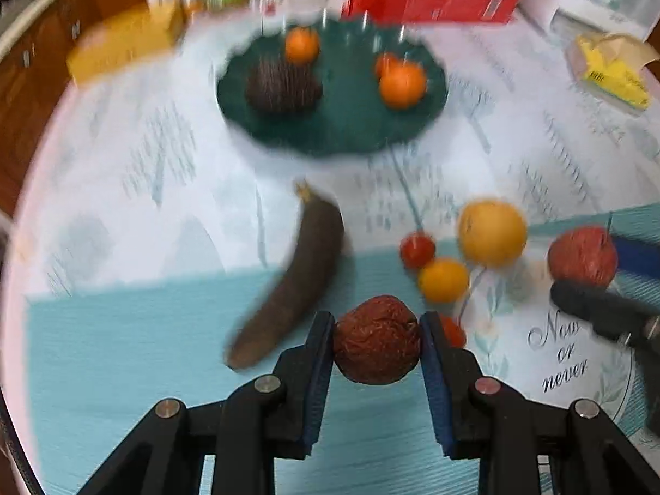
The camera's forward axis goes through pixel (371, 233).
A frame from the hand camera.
Where is the dark banana located with respect to the camera? Answer as x, y, z in centimetres, with axes x right, y down, z forward.

-4.8, 3.0, 20.6

Output the position of the avocado relative to the camera: x, y, z in centimetres, axes x right, y down, z forward.

-7.6, -12.6, 25.8

Determine the 3D coordinates of the yellow tissue pack in the camera frame, defined as x right, y down, z forward, and express them in centimetres.

35.3, -24.3, 34.7

